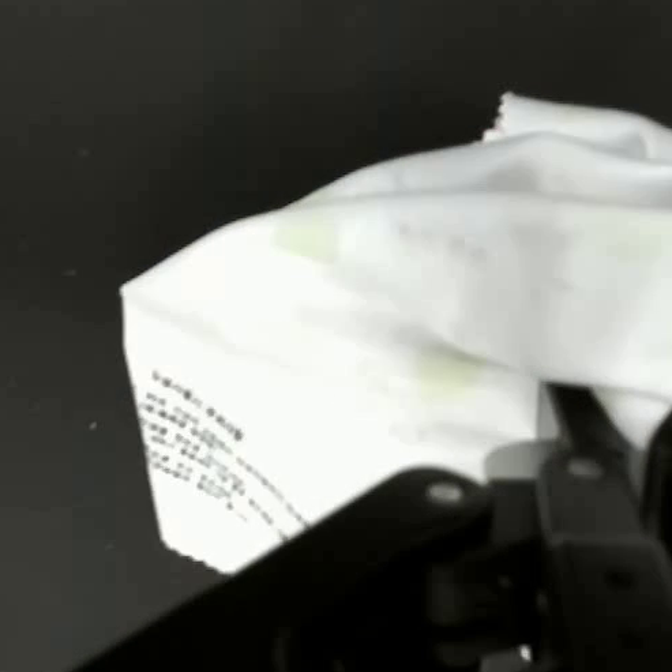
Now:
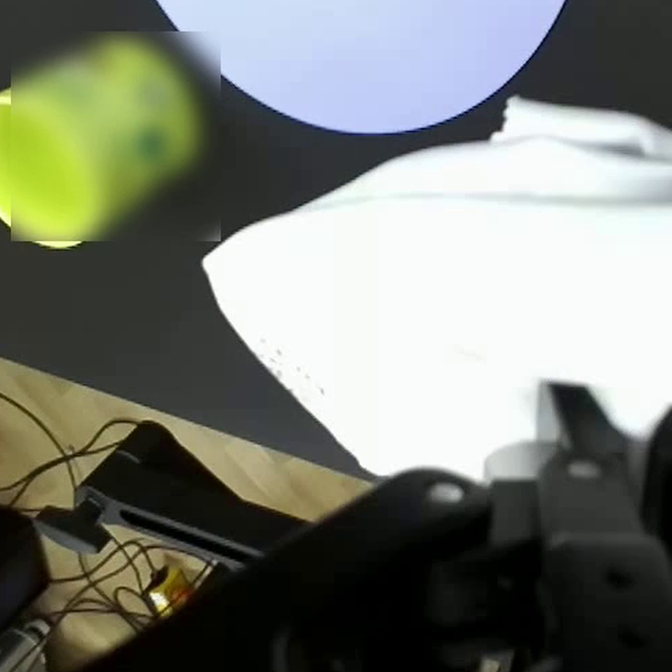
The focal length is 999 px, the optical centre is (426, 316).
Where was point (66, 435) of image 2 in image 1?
out of view
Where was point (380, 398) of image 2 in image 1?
moved
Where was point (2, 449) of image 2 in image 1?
out of view
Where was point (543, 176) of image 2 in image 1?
moved
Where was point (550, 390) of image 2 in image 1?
moved
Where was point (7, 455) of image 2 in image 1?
out of view
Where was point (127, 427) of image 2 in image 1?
out of view
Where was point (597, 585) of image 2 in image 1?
on the gripper
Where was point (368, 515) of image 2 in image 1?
on the gripper
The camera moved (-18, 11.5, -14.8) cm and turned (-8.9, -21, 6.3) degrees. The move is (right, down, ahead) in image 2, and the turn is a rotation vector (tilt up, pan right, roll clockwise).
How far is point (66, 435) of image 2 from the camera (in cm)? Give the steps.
Match in image 1: out of view, so can't triangulate
Depth by eye ≈ 230.5 cm
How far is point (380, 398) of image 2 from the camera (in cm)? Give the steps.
Match in image 1: it moved, so can't triangulate
Depth by eye ≈ 17.8 cm
